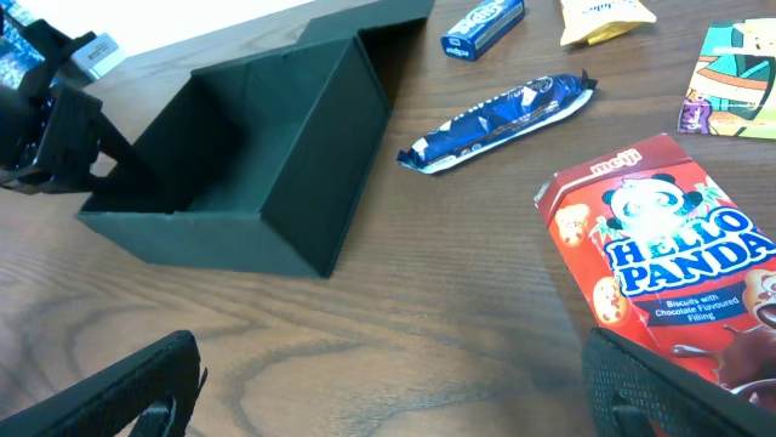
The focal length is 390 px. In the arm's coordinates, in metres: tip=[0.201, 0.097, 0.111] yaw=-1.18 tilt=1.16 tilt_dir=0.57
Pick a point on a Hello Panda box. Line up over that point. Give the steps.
Hello Panda box: at (669, 254)
Where the gripper would land: below the image
Offset right in the image ≈ 0.095 m
Offset up in the image ≈ 0.060 m
Image right, in the arm's axes = (cos(yaw), sin(yaw)) = (cos(-1.18), sin(-1.18)) = (0.381, -0.925)
Image up, in the arm's axes = (-sin(yaw), cos(yaw)) = (0.925, 0.381)
Move = offset right × image right + offset up × image up = 0.095 × (0.381, -0.925) + 0.060 × (0.925, 0.381) = (0.092, -0.065) m
Target = tip + move = (0.201, 0.097) + (0.092, -0.065) = (0.293, 0.032) m
Length of the move = √(0.092² + (-0.065)²) = 0.113 m
Lined up before the move (within 0.02 m)? 0.113 ≥ 0.02, so no
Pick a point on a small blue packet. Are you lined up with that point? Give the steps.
Small blue packet: at (531, 107)
Where the gripper would land: below the image
Offset right in the image ≈ 0.068 m
Offset up in the image ≈ 0.204 m
Image right, in the arm's axes = (cos(yaw), sin(yaw)) = (cos(-1.18), sin(-1.18)) = (0.381, -0.925)
Image up, in the arm's axes = (-sin(yaw), cos(yaw)) = (0.925, 0.381)
Move = offset right × image right + offset up × image up = 0.068 × (0.381, -0.925) + 0.204 × (0.925, 0.381) = (0.215, 0.015) m
Target = tip + move = (0.201, 0.097) + (0.215, 0.015) = (0.416, 0.112) m
Length of the move = √(0.215² + 0.015²) = 0.216 m
Lined up (within 0.02 m)? 0.216 ≥ 0.02, so no
